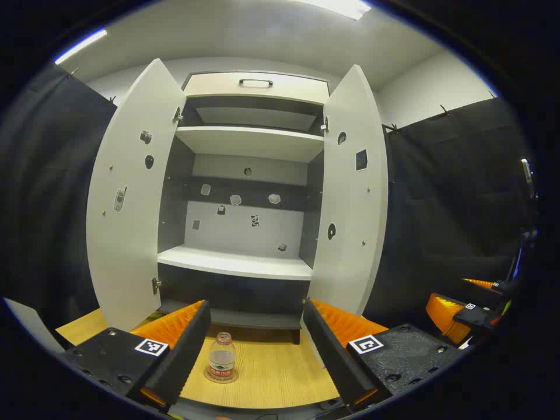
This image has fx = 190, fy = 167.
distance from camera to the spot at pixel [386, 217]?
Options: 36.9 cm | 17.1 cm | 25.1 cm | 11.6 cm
25.1 cm
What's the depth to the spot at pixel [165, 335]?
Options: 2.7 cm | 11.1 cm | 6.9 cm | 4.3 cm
6.9 cm
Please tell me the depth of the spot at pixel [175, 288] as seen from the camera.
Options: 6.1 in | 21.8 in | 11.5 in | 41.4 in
21.8 in
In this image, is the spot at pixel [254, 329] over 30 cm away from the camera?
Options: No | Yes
Yes
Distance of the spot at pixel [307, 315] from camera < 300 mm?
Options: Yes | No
Yes
